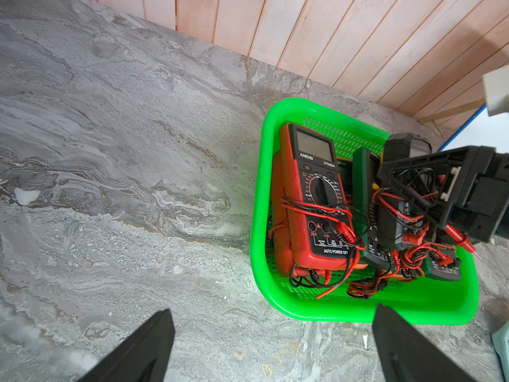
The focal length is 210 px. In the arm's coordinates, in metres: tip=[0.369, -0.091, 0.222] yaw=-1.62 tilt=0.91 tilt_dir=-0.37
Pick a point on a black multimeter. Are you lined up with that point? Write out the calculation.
Black multimeter: pixel (399, 146)
Spot straight below the gripper: (212, 296)
Error right in the image ≈ 0.179 m
Error up in the image ≈ 0.155 m
Image right, in the arm's axes = (cos(yaw), sin(yaw)) = (cos(-1.62), sin(-1.62)) = (-0.049, -0.999)
Image up, in the arm's axes = (-sin(yaw), cos(yaw)) = (0.999, -0.049)
Move = error right · image right + error up · image up = 0.179 · (-0.049, -0.999) + 0.155 · (0.999, -0.049) = (0.146, -0.186) m
Goal = tip + move = (0.369, -0.091) + (0.146, -0.186) = (0.515, -0.277) m
Distance to move = √(0.146² + (-0.186)²) = 0.236 m
Lined up (within 0.02 m)? 0.236 ≥ 0.02, so no
